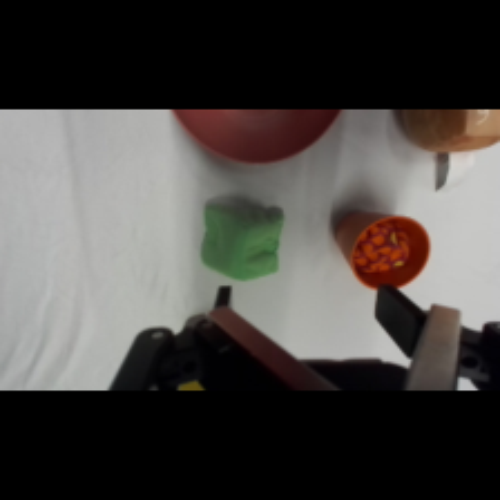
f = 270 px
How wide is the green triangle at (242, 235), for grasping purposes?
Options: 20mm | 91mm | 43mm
91mm

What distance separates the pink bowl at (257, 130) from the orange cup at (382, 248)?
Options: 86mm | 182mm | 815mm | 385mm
182mm

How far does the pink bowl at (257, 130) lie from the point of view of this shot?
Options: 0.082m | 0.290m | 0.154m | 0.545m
0.290m

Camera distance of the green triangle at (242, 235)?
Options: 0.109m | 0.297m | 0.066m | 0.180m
0.297m

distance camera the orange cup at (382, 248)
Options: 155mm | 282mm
282mm

